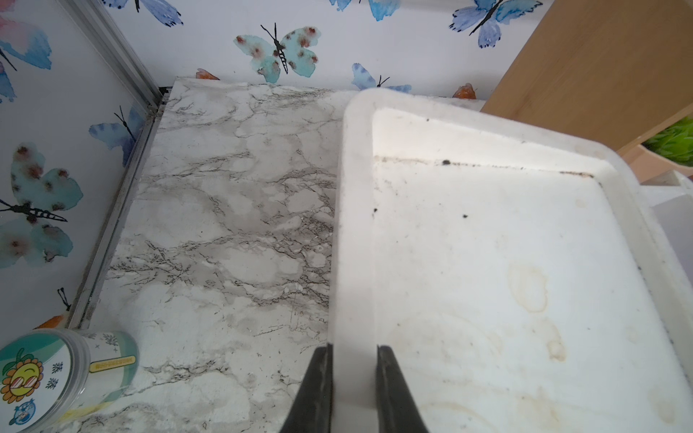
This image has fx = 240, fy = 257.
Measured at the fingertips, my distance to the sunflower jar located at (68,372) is 29.9cm.
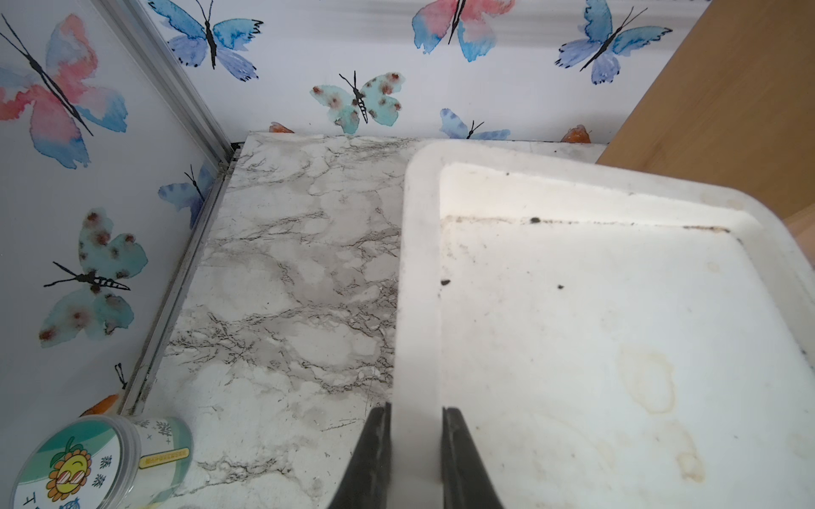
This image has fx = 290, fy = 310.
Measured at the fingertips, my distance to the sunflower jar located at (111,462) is 29.9cm.
